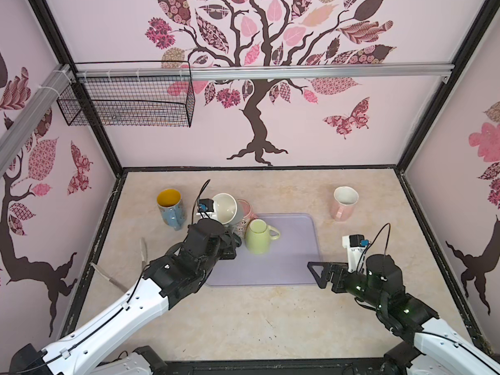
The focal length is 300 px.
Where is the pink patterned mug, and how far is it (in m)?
(342, 206), 0.987 m
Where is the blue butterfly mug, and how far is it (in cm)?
(172, 209), 98.4 cm
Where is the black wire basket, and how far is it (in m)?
(132, 94), 0.964 m
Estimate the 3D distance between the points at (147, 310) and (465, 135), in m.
0.992
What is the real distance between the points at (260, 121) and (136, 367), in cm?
86.0
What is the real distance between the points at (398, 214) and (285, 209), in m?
0.415
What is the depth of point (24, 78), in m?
0.758
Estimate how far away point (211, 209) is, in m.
0.674
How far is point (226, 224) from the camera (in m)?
0.767
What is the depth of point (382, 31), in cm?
86.8
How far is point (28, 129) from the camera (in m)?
0.725
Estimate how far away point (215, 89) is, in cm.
101.3
